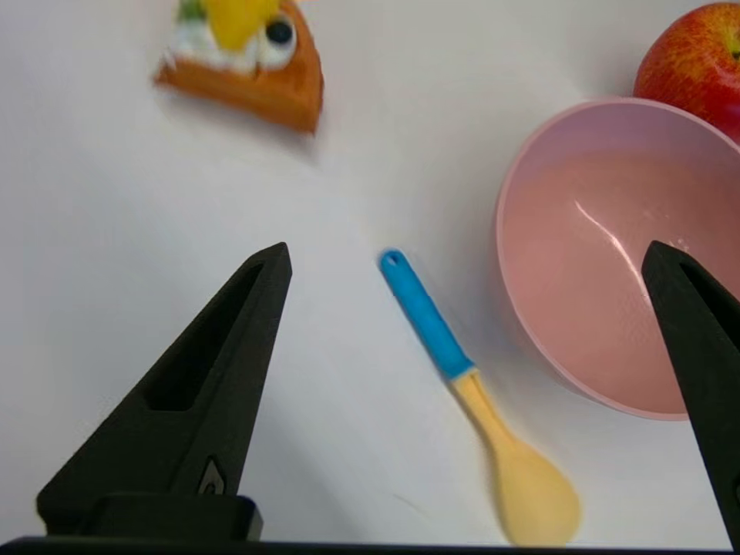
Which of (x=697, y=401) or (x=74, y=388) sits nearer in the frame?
(x=697, y=401)

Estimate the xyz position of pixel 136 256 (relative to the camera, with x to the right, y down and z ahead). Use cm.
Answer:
(-14.2, -1.3, 32.0)

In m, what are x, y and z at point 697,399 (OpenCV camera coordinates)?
(0.068, 0.025, 0.097)

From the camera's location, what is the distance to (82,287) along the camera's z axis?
313 millimetres

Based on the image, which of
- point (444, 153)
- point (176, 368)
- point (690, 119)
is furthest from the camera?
point (444, 153)

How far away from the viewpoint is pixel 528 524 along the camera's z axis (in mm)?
290

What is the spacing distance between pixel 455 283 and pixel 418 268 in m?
0.027

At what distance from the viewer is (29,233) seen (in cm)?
31.9

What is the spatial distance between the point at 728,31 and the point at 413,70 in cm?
20.6

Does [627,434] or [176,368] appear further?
[627,434]

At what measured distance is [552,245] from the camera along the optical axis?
32.2 centimetres

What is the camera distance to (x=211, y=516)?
0.066 metres

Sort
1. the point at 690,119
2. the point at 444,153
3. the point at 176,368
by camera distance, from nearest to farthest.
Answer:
the point at 176,368, the point at 690,119, the point at 444,153

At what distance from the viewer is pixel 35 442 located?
0.954ft

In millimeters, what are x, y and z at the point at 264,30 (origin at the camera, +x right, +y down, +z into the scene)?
(-64, -151, 310)

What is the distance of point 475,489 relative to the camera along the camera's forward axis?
29.7cm

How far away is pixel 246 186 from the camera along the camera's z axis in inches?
13.22

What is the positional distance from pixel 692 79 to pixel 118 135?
37.1 cm

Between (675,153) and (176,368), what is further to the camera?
(675,153)

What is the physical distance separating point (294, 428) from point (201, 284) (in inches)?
4.12

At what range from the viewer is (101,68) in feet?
1.149

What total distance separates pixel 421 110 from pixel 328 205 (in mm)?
100

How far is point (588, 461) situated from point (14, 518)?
0.327m
